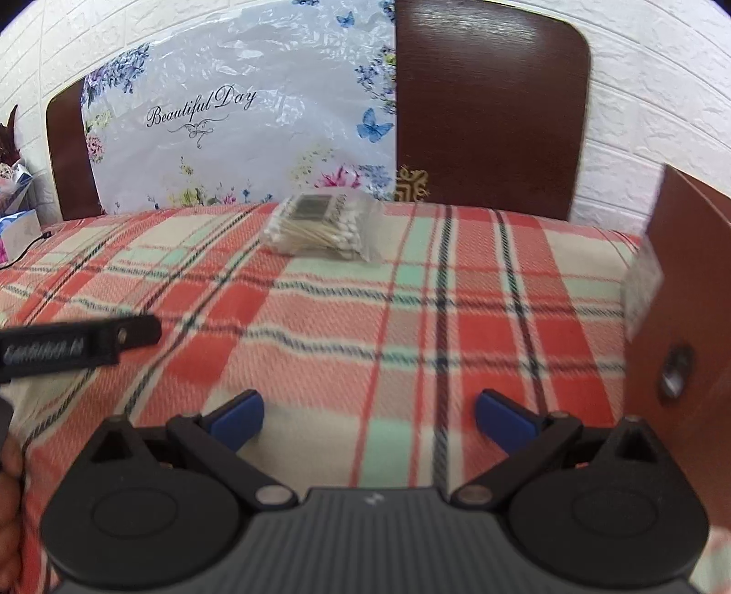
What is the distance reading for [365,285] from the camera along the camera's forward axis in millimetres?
214

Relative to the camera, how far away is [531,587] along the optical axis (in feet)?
0.11

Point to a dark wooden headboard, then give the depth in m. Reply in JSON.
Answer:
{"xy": [489, 105], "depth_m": 0.275}

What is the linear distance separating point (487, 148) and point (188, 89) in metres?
0.34

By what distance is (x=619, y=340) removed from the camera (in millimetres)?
169

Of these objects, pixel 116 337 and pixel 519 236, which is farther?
pixel 519 236

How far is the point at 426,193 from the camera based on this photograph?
13.38 inches

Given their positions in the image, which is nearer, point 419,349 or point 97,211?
point 419,349

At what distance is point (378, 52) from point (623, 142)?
0.29 m

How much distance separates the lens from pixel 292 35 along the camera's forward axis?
0.25m

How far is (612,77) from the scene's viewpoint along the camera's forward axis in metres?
0.24

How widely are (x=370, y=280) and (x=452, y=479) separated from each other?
0.14 m

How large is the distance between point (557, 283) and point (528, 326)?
5.8cm

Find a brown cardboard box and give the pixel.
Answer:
(681, 329)

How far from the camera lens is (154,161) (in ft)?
1.13

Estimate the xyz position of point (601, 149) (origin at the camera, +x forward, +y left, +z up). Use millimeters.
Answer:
(291, -259, 190)

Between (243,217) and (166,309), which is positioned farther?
(243,217)

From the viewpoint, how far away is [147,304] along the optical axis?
197 mm

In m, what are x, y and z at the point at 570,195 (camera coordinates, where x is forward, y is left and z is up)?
(0.309, -0.213, 0.131)
